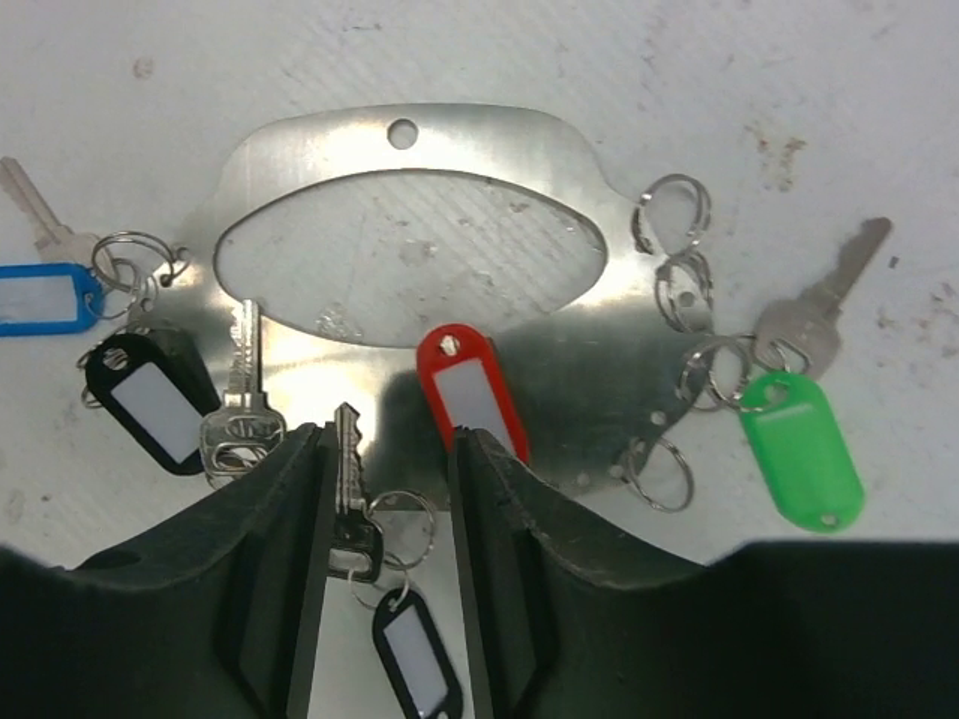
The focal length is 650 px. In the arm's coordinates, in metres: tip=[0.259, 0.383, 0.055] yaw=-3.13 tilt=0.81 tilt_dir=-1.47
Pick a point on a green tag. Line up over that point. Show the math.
Green tag: at (785, 415)
Going straight down, the gripper lands at: (410, 407)
Error right in the picture ≈ 0.108 m
Error up in the picture ≈ -0.001 m
Picture right, in the arm's axes = (cos(yaw), sin(yaw)) = (cos(-3.13), sin(-3.13)) = (-1.000, -0.012)
Picture up, in the arm's axes = (-sin(yaw), cos(yaw)) = (0.012, -1.000)
Move = error right * picture right + error up * picture up = 0.108 * (-1.000, -0.012) + (-0.001) * (0.012, -1.000) = (-0.108, 0.000) m
New position = tip + move = (0.259, 0.383) + (-0.108, 0.000) = (0.151, 0.383) m
Length of the move = sqrt((-0.108)^2 + 0.000^2) = 0.108 m
Lined up before moving (within 0.02 m)? 0.108 >= 0.02, so no
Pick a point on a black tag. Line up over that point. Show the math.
Black tag: at (406, 635)
Going straight down, the gripper lands at: (410, 407)
Error right in the picture ≈ -0.001 m
Error up in the picture ≈ -0.071 m
Picture right, in the arm's axes = (cos(yaw), sin(yaw)) = (cos(-3.13), sin(-3.13)) = (-1.000, -0.012)
Picture up, in the arm's axes = (-sin(yaw), cos(yaw)) = (0.012, -1.000)
Move = error right * picture right + error up * picture up = -0.001 * (-1.000, -0.012) + (-0.071) * (0.012, -1.000) = (0.000, 0.071) m
New position = tip + move = (0.259, 0.383) + (0.000, 0.071) = (0.259, 0.454) m
Length of the move = sqrt(0.000^2 + 0.071^2) = 0.071 m
Lined up before moving (within 0.02 m)? 0.071 >= 0.02, so no
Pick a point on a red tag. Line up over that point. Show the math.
Red tag: at (459, 373)
Going straight down, the gripper lands at: (410, 407)
Error right in the picture ≈ 0.015 m
Error up in the picture ≈ 0.011 m
Picture right, in the arm's axes = (cos(yaw), sin(yaw)) = (cos(-3.13), sin(-3.13)) = (-1.000, -0.012)
Picture up, in the arm's axes = (-sin(yaw), cos(yaw)) = (0.012, -1.000)
Move = error right * picture right + error up * picture up = 0.015 * (-1.000, -0.012) + 0.011 * (0.012, -1.000) = (-0.015, -0.011) m
New position = tip + move = (0.259, 0.383) + (-0.015, -0.011) = (0.244, 0.372) m
Length of the move = sqrt((-0.015)^2 + (-0.011)^2) = 0.019 m
Lined up before moving (within 0.02 m)? 0.019 < 0.02, so yes
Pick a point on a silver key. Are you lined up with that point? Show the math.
Silver key: at (799, 321)
Going straight down, the gripper lands at: (410, 407)
Error right in the picture ≈ 0.113 m
Error up in the picture ≈ 0.026 m
Picture right, in the arm's axes = (cos(yaw), sin(yaw)) = (cos(-3.13), sin(-3.13)) = (-1.000, -0.012)
Picture up, in the arm's axes = (-sin(yaw), cos(yaw)) = (0.012, -1.000)
Move = error right * picture right + error up * picture up = 0.113 * (-1.000, -0.012) + 0.026 * (0.012, -1.000) = (-0.113, -0.027) m
New position = tip + move = (0.259, 0.383) + (-0.113, -0.027) = (0.146, 0.356) m
Length of the move = sqrt((-0.113)^2 + (-0.027)^2) = 0.116 m
Lined up (within 0.02 m)? 0.116 >= 0.02, so no
